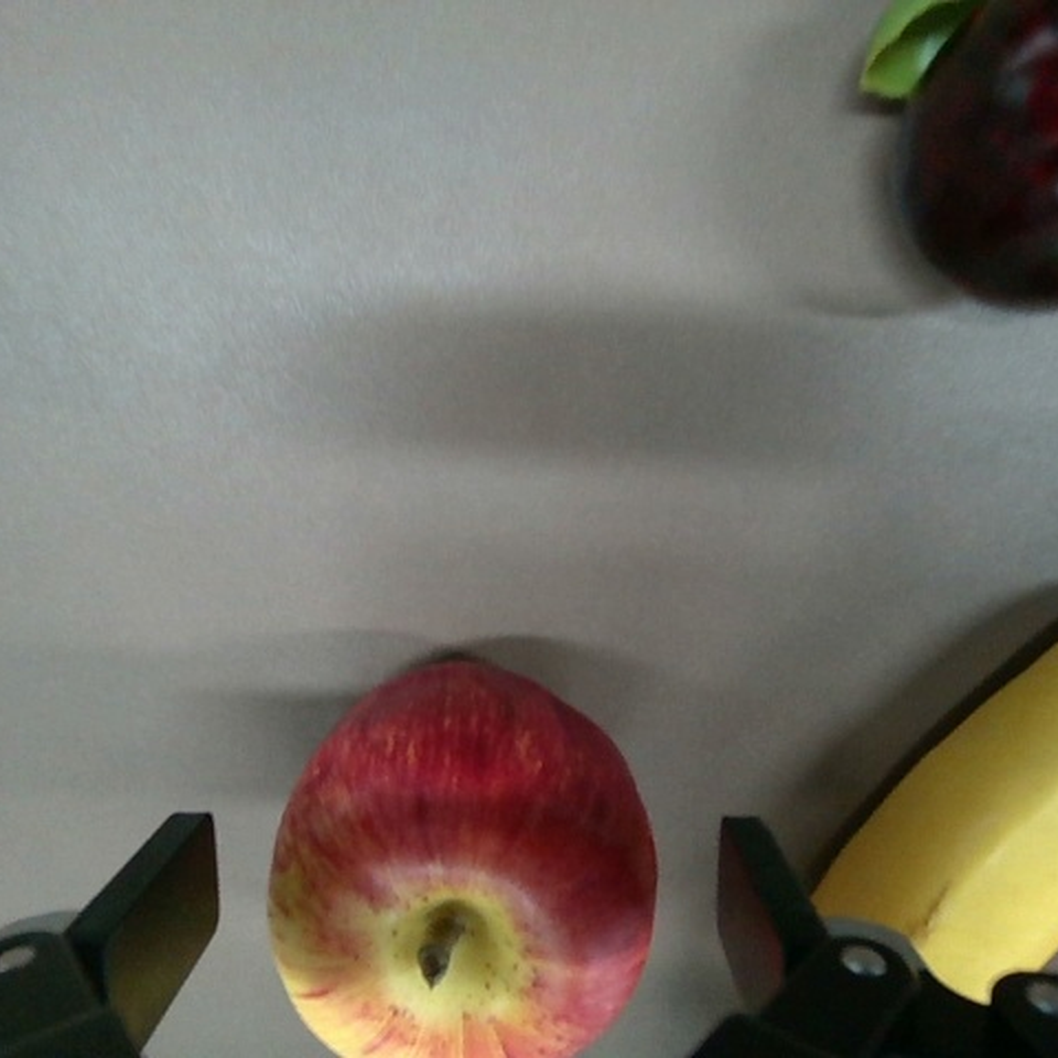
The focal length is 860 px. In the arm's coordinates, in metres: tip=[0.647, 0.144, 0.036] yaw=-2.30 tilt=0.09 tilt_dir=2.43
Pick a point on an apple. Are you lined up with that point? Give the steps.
Apple: at (463, 867)
Spot straight below the gripper: (467, 861)
Error right in the image ≈ 0.002 m
Error up in the image ≈ 0.015 m
Image right, in the arm's axes = (cos(yaw), sin(yaw)) = (cos(-2.30), sin(-2.30)) = (-0.666, -0.746)
Image up, in the arm's axes = (-sin(yaw), cos(yaw)) = (0.746, -0.666)
Move = error right × image right + error up × image up = 0.002 × (-0.666, -0.746) + 0.015 × (0.746, -0.666) = (0.010, -0.011) m
Target = tip + move = (0.647, 0.144) + (0.010, -0.011) = (0.657, 0.133) m
Length of the move = √(0.010² + (-0.011)²) = 0.015 m
Lined up (within 0.02 m)? 0.015 < 0.02, so yes
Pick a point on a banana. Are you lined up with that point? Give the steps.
Banana: at (1041, 825)
Spot straight below the gripper: (467, 861)
Error right in the image ≈ 0.113 m
Error up in the image ≈ 0.003 m
Image right, in the arm's axes = (cos(yaw), sin(yaw)) = (cos(-2.30), sin(-2.30)) = (-0.666, -0.746)
Image up, in the arm's axes = (-sin(yaw), cos(yaw)) = (0.746, -0.666)
Move = error right × image right + error up × image up = 0.113 × (-0.666, -0.746) + 0.003 × (0.746, -0.666) = (-0.073, -0.086) m
Target = tip + move = (0.647, 0.144) + (-0.073, -0.086) = (0.574, 0.058) m
Length of the move = √((-0.073)² + (-0.086)²) = 0.113 m
Lined up (within 0.02 m)? 0.113 ≥ 0.02, so no
